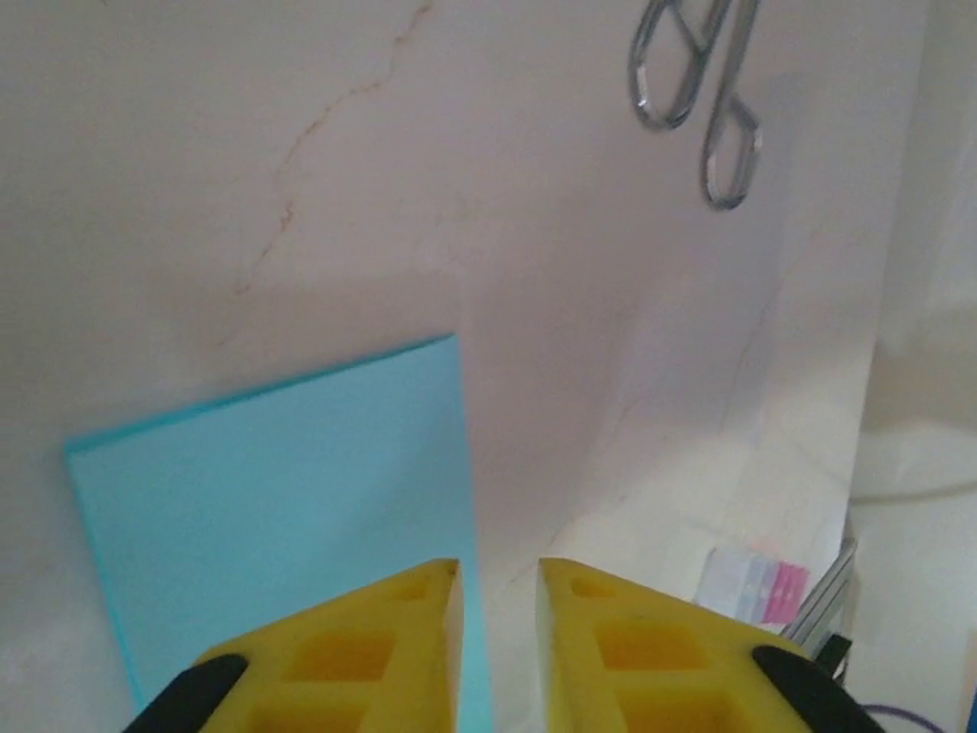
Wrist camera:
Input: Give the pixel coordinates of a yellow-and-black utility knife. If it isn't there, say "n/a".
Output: n/a
